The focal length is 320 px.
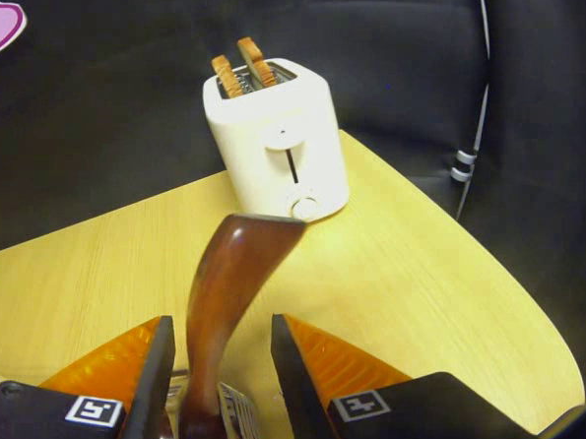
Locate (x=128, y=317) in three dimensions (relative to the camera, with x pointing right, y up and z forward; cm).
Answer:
(-16.5, -12.4, 28.6)

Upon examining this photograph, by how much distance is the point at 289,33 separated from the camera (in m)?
0.35

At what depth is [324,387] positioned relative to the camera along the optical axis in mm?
91

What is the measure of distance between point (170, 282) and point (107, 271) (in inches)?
3.95

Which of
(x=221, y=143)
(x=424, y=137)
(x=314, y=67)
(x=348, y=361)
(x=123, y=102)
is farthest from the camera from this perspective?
(x=424, y=137)

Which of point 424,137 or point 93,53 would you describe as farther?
point 424,137

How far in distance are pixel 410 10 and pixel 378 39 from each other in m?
0.07

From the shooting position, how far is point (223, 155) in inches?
11.09

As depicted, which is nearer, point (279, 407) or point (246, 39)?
point (279, 407)

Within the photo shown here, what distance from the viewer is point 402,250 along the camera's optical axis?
11.68 inches

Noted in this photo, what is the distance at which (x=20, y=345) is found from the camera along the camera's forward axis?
0.816ft

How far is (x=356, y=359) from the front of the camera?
0.355ft

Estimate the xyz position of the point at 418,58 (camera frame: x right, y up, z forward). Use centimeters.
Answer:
(20.2, 25.1, 38.1)

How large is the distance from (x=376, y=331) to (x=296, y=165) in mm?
176

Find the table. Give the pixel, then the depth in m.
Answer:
(49, 267), 0.356 m

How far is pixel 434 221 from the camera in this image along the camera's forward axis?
314 millimetres

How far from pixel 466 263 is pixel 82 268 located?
0.46 m

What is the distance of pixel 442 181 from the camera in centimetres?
54.2

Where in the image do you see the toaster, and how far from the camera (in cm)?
(279,139), 25.2 cm

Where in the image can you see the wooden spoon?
(226, 285)
